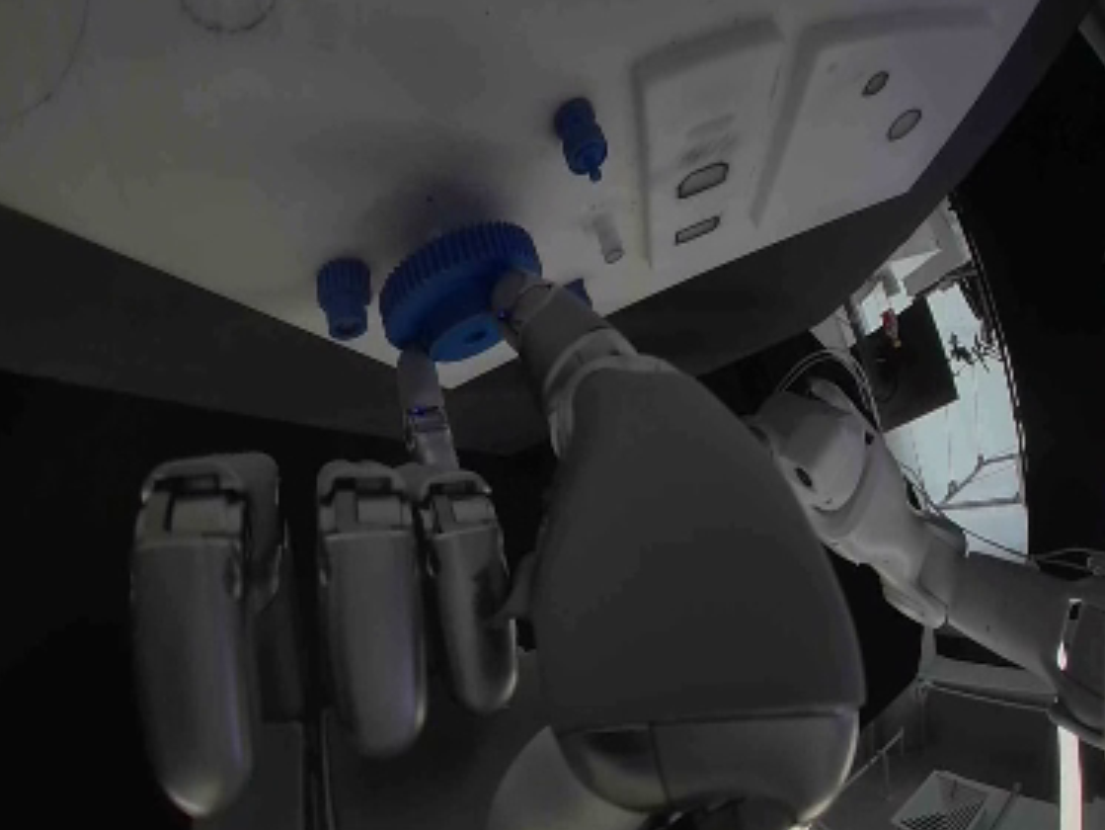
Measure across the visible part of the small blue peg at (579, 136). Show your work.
True size ≈ 2.3 cm
Endpoints: (567, 103), (596, 181)
Size in pixels = √((596 − 567)² + (181 − 103)²) = 83 px
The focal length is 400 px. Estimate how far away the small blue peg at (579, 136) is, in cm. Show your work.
Distance = focal length × true size / size in pixels = 400 × 2.3 / 83 = 11.1 cm
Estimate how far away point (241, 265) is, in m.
0.116
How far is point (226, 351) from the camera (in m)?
0.157
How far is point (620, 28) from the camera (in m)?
0.088
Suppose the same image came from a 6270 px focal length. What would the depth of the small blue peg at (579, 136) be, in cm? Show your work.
Distance = focal length × true size / size in pixels = 6270 × 2.3 / 83 = 173.7 cm
